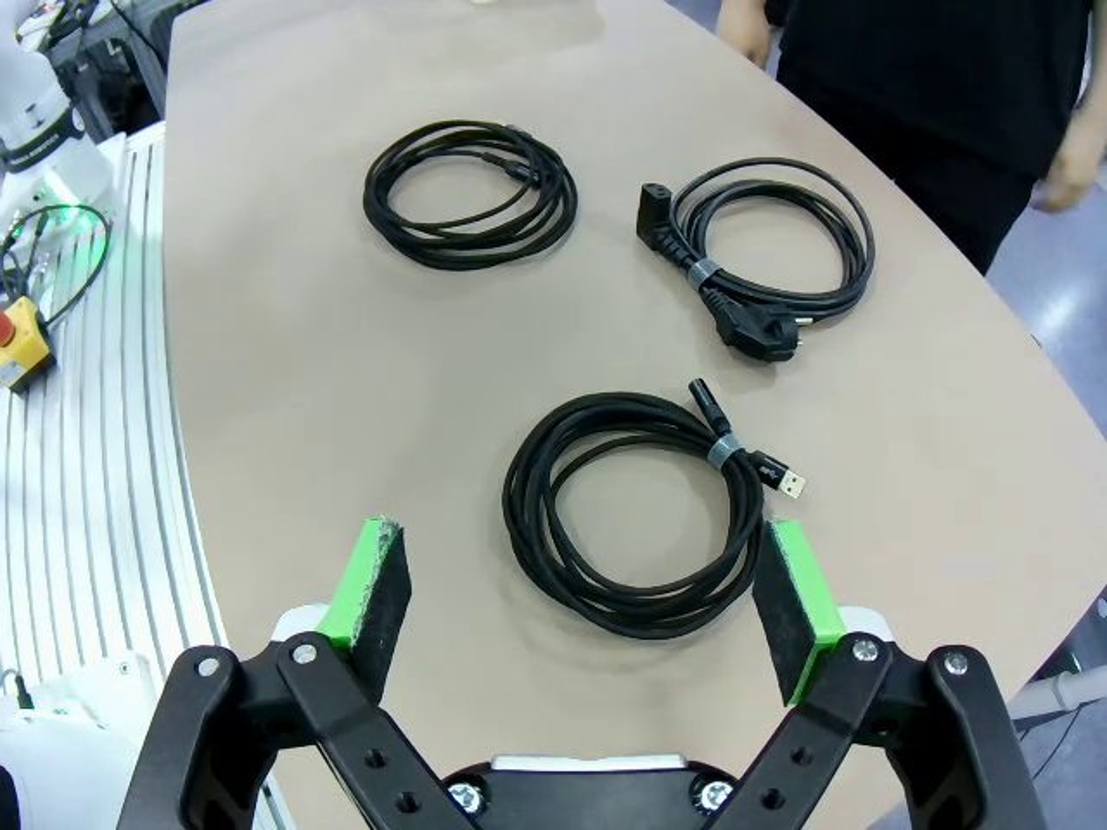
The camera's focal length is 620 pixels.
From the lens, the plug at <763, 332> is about 14 in away.
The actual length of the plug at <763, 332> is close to 2 in.
